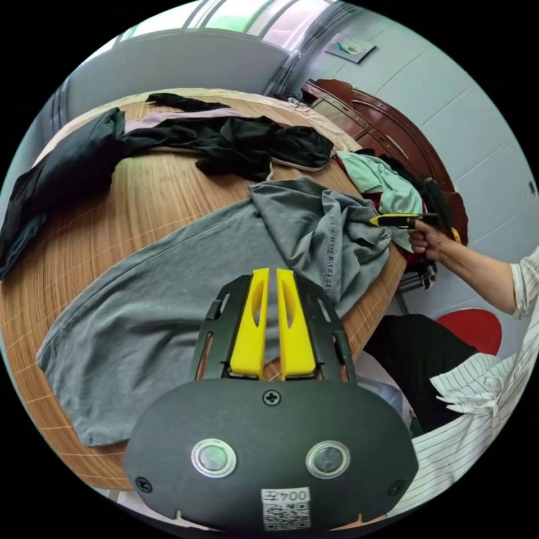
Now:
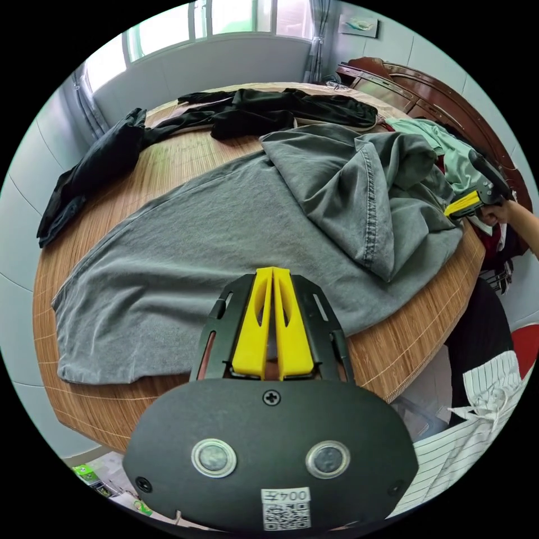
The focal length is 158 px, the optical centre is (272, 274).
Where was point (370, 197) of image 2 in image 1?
[330, 256]
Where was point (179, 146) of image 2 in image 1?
[163, 172]
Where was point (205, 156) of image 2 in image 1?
[197, 194]
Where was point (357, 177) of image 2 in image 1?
[323, 241]
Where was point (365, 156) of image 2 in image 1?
[331, 221]
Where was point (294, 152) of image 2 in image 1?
[280, 211]
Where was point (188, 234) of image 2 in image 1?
[206, 284]
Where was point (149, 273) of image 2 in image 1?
[178, 320]
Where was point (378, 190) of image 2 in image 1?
[336, 251]
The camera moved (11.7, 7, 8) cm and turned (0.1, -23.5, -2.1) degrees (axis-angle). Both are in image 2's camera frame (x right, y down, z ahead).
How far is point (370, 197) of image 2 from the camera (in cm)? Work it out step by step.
Match in image 1: (330, 256)
Lens distortion: too large to triangulate
Estimated depth: about 16.8 cm
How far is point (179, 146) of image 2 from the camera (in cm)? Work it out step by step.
Match in image 1: (163, 172)
Lens distortion: too large to triangulate
Estimated depth: about 28.9 cm
